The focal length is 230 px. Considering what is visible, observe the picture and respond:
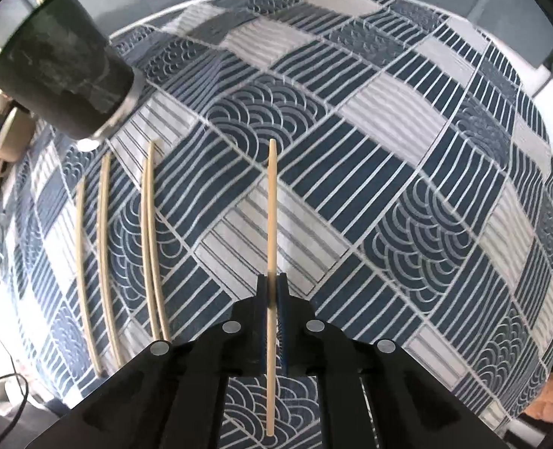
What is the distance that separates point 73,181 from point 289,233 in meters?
0.23

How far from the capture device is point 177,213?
0.497 feet

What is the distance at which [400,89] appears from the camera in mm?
155

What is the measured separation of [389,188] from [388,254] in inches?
1.71

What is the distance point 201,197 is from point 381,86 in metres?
0.17

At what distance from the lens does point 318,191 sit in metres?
0.14

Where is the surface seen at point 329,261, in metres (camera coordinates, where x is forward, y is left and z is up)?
(0.136, -0.032, -0.022)

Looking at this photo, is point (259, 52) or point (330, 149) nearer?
point (330, 149)

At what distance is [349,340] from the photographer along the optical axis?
70 millimetres

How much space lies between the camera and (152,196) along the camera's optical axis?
156 millimetres

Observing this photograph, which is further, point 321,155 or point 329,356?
point 321,155

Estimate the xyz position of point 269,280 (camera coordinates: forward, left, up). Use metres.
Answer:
(0.115, 0.003, -0.028)

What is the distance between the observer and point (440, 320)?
0.393 ft

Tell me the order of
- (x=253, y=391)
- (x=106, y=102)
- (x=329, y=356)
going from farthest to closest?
(x=106, y=102) → (x=253, y=391) → (x=329, y=356)

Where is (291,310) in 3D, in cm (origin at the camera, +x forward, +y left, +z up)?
(8.9, -0.6, -3.5)

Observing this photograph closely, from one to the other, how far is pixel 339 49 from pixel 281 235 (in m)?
0.19

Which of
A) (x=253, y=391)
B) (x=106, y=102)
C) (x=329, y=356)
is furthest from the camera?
(x=106, y=102)

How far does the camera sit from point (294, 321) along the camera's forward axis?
83 mm

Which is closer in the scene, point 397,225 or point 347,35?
point 397,225

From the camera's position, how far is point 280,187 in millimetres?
147

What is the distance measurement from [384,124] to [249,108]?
0.10m

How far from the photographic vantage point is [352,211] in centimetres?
14.0

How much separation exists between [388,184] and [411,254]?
48 mm
